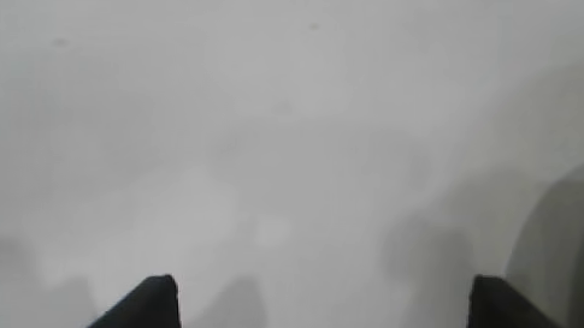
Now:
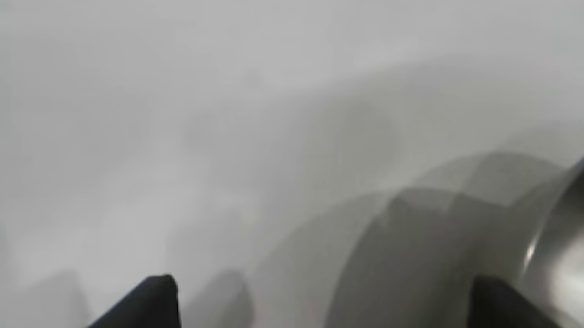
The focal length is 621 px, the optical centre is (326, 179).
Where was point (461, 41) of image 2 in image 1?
[502, 80]
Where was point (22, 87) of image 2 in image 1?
[82, 123]
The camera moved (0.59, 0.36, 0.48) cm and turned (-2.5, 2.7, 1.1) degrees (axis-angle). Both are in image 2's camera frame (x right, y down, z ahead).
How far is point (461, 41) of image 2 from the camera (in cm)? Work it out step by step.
In image 1: (502, 80)
Lens distortion: small
Corrected for the turn = (502, 80) rotated by (2.5, -2.7, -1.1) degrees = (470, 50)
Disparity in x = 470 − 461 = 9 px, too small to triangulate
Depth ≈ 33.0 cm
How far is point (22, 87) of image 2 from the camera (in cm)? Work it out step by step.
In image 1: (82, 123)
Lens distortion: small
Corrected for the turn = (82, 123) rotated by (2.5, -2.7, -1.1) degrees = (45, 99)
Disparity in x = 45 − 22 = 23 px
Pixels from centre = 45 − 326 = -281 px
Depth = (focal length × move right − pixels from centre × move ahead) ÷ disparity = (621 × 0.59 − (-281) × 0.48) ÷ 23 = (366.39 − (-134.88)) ÷ 23 = 501.27 ÷ 23 = 21.8 cm
